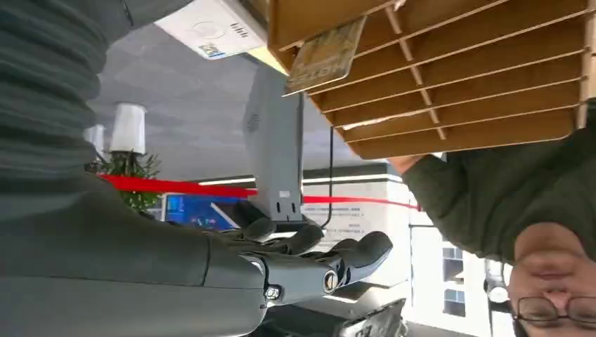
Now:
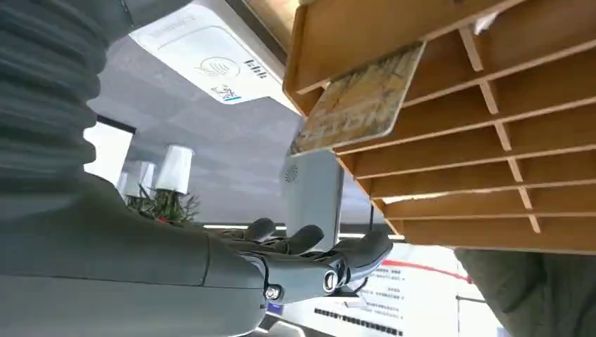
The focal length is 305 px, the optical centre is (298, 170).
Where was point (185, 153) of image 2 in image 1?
[137, 111]
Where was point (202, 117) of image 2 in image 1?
[151, 72]
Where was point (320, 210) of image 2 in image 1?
[283, 158]
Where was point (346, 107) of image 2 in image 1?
[318, 61]
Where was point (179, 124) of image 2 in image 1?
[127, 81]
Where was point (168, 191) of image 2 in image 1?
[124, 152]
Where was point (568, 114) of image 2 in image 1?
[453, 59]
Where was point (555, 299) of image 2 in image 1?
[475, 204]
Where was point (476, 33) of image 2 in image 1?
[395, 10]
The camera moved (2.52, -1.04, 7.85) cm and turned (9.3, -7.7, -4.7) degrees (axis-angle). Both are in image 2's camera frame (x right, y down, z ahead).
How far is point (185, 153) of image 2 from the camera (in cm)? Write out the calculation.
Same point in image 1: (137, 111)
Lens distortion: small
Corrected for the turn = (137, 111) rotated by (-9.3, 7.7, 4.7) degrees = (192, 153)
Parallax in x = 192 − 185 = 7 px, too small to triangulate
Depth ≈ 293.4 cm
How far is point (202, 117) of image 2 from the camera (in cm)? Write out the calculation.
Same point in image 1: (151, 72)
Lens distortion: small
Corrected for the turn = (151, 72) rotated by (-9.3, 7.7, 4.7) degrees = (209, 119)
Parallax in x = 209 − 202 = 7 px, too small to triangulate
Depth ≈ 222.7 cm
